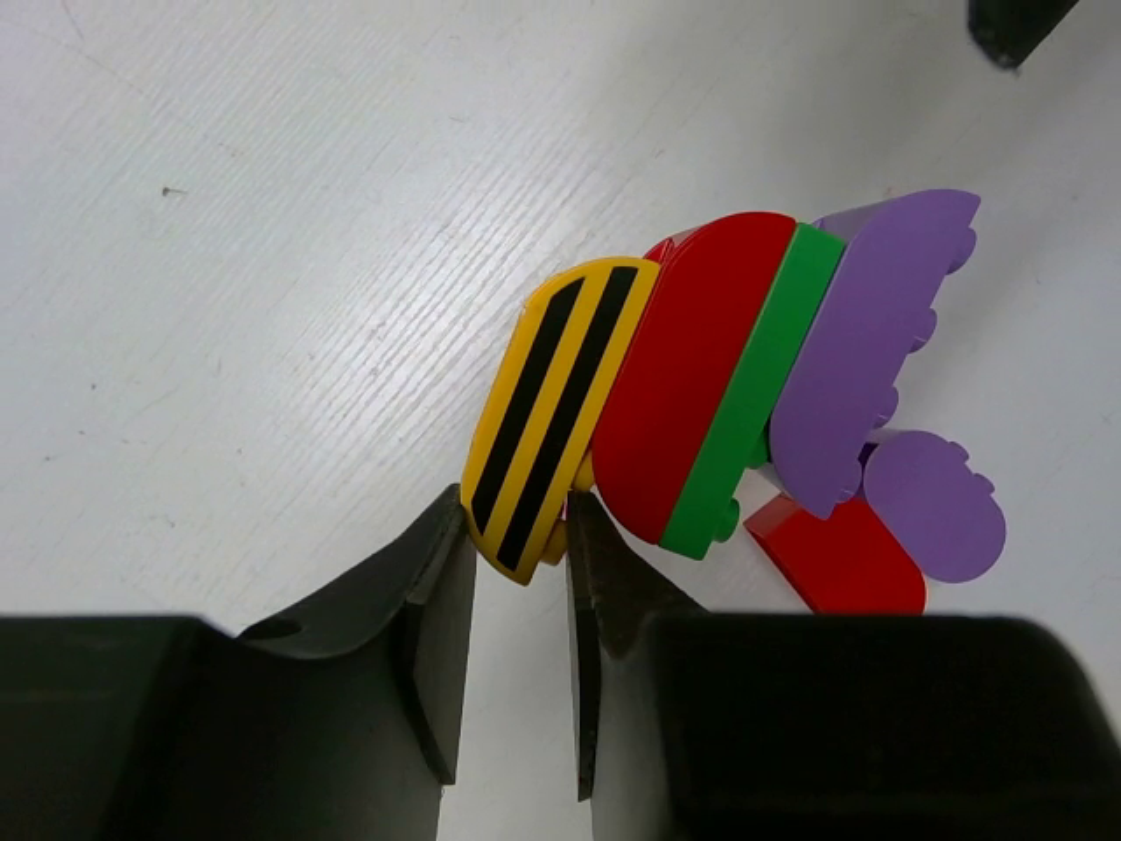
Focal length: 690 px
What's the biggest dimension of the yellow block at (x=578, y=325)? Use millimeters. Digits only. 58
Give me the width of the yellow block at (x=578, y=325), please. Use millimeters. Digits only. 19
